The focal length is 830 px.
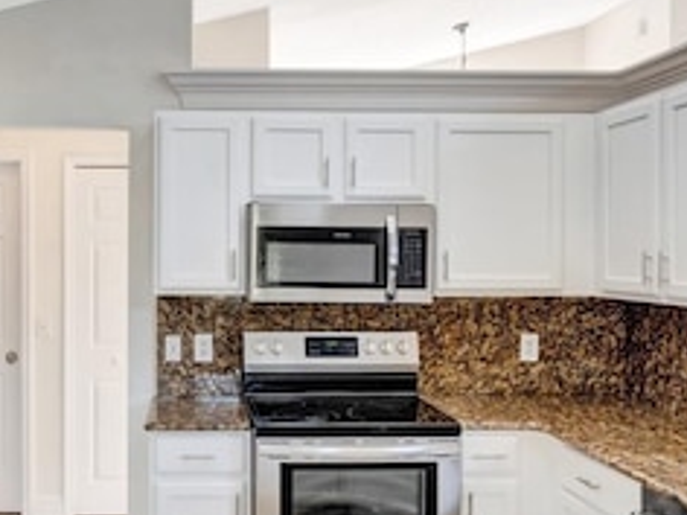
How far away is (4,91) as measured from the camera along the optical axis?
3571 mm

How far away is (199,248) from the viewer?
342 cm

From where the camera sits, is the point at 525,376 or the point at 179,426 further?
the point at 525,376

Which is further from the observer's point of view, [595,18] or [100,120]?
[595,18]

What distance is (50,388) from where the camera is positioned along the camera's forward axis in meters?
4.63

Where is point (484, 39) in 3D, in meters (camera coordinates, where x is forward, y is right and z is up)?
(6.74, 1.05, 1.72)

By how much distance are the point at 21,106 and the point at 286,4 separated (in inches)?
65.5

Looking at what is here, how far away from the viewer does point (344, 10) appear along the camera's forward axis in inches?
192

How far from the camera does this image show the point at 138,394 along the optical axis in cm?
366

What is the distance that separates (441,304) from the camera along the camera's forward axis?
3.91 metres

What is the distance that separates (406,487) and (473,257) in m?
1.02

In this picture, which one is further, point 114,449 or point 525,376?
point 114,449

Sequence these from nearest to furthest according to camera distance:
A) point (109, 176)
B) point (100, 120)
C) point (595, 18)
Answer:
1. point (100, 120)
2. point (109, 176)
3. point (595, 18)

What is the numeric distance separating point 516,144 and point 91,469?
118 inches

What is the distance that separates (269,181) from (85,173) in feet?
5.36

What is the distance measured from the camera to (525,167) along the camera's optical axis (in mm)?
3671

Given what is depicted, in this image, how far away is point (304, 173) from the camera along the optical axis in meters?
3.49

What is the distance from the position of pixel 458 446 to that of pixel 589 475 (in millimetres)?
464

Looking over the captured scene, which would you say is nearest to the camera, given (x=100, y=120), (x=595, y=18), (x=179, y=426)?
(x=179, y=426)

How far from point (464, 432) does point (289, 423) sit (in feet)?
2.17

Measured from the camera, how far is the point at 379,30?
18.5ft

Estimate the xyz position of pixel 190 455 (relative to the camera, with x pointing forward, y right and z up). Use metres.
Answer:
(3.10, -0.60, -0.75)

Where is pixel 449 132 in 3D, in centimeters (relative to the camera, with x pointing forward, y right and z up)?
(360, 42, 53)
